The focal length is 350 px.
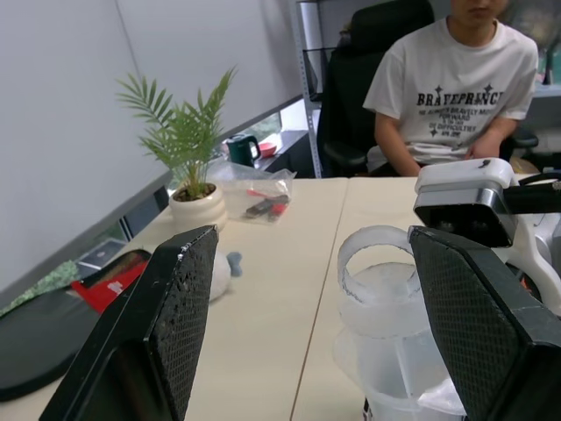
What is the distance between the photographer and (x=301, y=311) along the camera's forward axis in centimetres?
43.3

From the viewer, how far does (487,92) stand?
1056mm

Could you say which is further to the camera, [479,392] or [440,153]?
[440,153]

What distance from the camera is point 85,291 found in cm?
48.8

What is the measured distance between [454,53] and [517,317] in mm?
1193

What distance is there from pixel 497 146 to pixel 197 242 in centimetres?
120.6

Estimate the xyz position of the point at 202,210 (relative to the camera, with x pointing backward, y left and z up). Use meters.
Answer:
(-0.586, 0.130, 0.006)

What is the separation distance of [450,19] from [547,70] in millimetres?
697

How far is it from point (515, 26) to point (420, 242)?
1822mm

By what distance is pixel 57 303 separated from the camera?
1.578ft

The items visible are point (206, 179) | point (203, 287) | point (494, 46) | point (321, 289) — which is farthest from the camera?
point (494, 46)

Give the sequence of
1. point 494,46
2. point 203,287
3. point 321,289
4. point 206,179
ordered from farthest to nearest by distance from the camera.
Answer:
point 494,46 > point 206,179 > point 321,289 > point 203,287

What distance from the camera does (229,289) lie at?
19.01 inches

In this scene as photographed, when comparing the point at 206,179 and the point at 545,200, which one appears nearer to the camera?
the point at 545,200

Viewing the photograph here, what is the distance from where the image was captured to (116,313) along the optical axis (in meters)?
0.064

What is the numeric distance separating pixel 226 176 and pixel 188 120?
0.186 m

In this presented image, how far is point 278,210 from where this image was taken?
0.652 meters

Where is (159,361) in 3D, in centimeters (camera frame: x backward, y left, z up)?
(-6.1, 2.1, -2.6)

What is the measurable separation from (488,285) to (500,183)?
4.67 inches

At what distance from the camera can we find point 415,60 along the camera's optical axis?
105.9 centimetres

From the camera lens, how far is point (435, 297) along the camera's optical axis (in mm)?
88

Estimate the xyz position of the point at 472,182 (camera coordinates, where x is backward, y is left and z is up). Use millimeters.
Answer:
(-168, -94, 15)

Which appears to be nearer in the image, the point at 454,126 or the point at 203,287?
the point at 203,287
